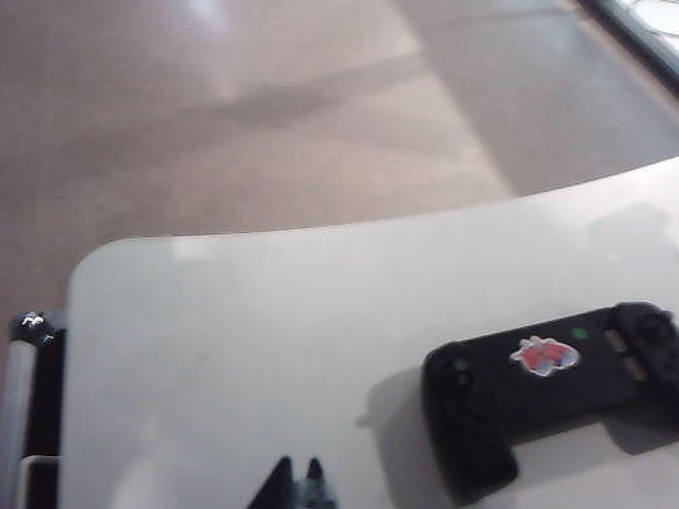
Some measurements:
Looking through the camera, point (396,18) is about 2.21 m away.
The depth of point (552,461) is 0.43 m.
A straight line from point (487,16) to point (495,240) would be 1.94 m long.
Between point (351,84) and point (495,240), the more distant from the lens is point (351,84).
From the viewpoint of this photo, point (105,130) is 1.76 m away.
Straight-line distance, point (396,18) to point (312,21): 0.32 m.
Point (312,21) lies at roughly 2.18 m from the camera.
